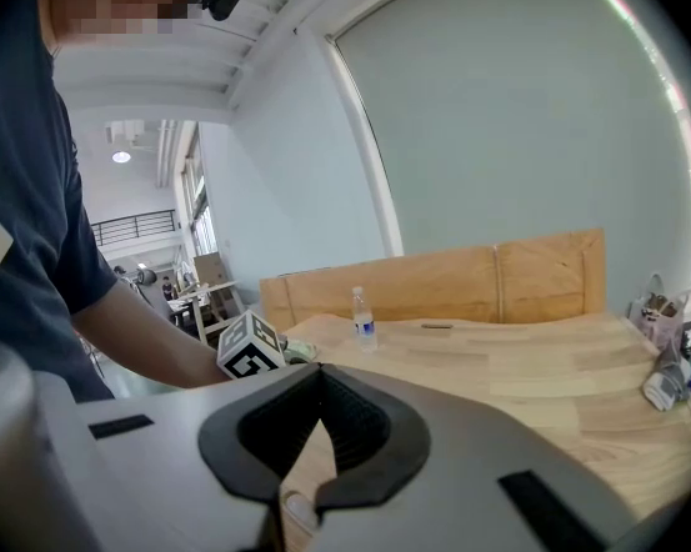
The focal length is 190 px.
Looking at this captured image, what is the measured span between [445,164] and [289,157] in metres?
0.98

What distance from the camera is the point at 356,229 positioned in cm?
97.1

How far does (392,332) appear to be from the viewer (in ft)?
2.40

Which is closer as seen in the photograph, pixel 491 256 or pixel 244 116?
pixel 491 256

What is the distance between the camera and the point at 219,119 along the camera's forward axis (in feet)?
4.57

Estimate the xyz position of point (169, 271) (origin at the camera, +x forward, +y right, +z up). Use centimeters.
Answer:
(474.1, -579.6, 13.9)

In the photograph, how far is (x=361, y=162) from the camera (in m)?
0.86

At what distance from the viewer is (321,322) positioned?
3.339ft

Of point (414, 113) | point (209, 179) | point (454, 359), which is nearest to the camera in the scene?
point (454, 359)

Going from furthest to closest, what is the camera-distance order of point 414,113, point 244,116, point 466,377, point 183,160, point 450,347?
point 183,160 → point 244,116 → point 414,113 → point 450,347 → point 466,377

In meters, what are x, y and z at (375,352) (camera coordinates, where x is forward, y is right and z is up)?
(0.620, 0.105, -0.262)

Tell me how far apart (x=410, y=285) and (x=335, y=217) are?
55.1 cm

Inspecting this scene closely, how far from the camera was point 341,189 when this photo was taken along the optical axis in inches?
38.02

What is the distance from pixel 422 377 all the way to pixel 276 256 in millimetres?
1372

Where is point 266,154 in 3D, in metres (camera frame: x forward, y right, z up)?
(1.285, -0.617, 0.988)

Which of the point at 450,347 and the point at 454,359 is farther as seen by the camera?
the point at 450,347

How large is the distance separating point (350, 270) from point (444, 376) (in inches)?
25.90

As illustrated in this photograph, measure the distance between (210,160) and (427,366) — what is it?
10.886ft

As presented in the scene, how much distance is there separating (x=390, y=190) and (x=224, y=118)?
198.8 centimetres

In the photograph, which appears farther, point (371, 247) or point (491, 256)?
point (371, 247)

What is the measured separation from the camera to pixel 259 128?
4.156ft

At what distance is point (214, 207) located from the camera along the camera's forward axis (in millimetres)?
2274

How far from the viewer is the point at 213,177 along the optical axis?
211.5cm
